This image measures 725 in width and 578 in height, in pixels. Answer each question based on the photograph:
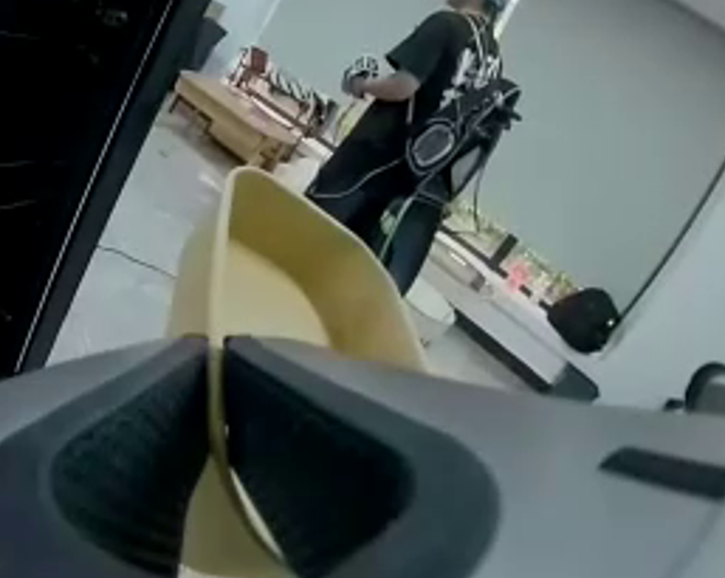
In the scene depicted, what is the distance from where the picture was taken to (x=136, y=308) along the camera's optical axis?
137.4cm

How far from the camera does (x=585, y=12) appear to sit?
2553 mm

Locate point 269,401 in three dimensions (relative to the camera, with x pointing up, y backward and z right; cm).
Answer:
(-2.7, -10.2, -2.0)

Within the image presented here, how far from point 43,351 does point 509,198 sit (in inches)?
116.63

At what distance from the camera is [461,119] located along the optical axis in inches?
53.52

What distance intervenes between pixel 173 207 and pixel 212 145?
1181 millimetres

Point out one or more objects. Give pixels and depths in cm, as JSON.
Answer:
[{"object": "container", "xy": [311, 286], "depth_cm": 22.1}]

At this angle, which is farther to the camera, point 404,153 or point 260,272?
point 404,153

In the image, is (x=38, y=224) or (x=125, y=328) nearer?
(x=38, y=224)

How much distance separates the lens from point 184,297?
13.5 cm

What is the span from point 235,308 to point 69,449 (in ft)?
0.35

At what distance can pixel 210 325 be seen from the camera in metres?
0.12

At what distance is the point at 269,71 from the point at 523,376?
9.172 feet

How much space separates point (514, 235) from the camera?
3.16 metres

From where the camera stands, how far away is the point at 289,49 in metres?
3.14

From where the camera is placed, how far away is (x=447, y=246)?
118.57 inches

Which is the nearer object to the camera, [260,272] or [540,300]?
[260,272]

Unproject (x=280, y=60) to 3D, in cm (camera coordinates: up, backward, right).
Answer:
(188.1, -318.9, -59.5)
